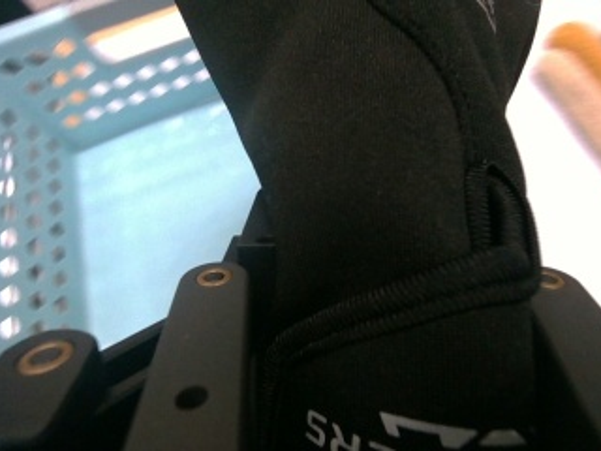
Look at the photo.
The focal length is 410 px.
1. How far back from the lens is the black glove located at (384, 188)? Use cm.
Depth: 6.6 centimeters.
2. does the camera sit more than 12 centimeters from the spot at (496, 346)
True or false?
false
3. Which lies at the greater depth: the spot at (444, 380) or the spot at (102, 111)?
Probably the spot at (102, 111).
4. Are the camera and the spot at (102, 91) separated by more than 61 centimeters? True or false?
false
5. Find the real distance, not the image one, between the black glove located at (384, 188) and the spot at (102, 91). Use cm.
I get 24.5 centimeters.
6. Give me the range from the camera to the spot at (560, 47). Use cm.
Somewhere near 23.8 centimeters.
